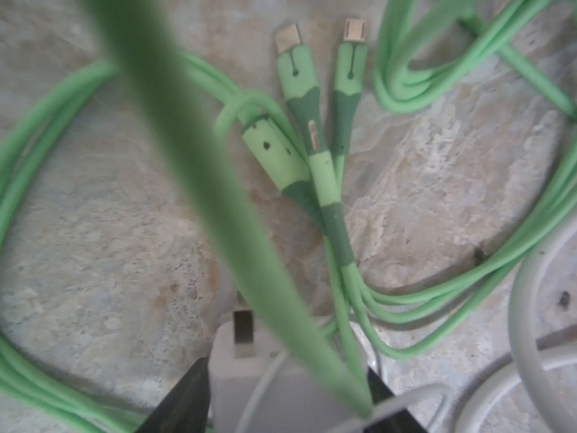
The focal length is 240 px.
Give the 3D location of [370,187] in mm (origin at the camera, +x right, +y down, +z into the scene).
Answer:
(30, -10, 92)

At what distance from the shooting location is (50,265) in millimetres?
82

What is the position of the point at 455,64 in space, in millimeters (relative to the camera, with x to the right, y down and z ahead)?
(54, -46, 84)

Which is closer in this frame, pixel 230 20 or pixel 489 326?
pixel 230 20

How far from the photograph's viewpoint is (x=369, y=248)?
0.095 m

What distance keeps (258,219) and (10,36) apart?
0.089 meters

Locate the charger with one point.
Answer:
(235, 374)

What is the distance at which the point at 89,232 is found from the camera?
0.082 metres

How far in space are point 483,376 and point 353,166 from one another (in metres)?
0.112

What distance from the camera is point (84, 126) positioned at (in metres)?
0.077

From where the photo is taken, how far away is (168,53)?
75 mm

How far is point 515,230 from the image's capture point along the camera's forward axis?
0.102 m

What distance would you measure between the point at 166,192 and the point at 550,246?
5.75 inches

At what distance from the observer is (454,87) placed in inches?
3.55

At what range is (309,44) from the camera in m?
0.082

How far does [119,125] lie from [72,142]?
0.016 metres
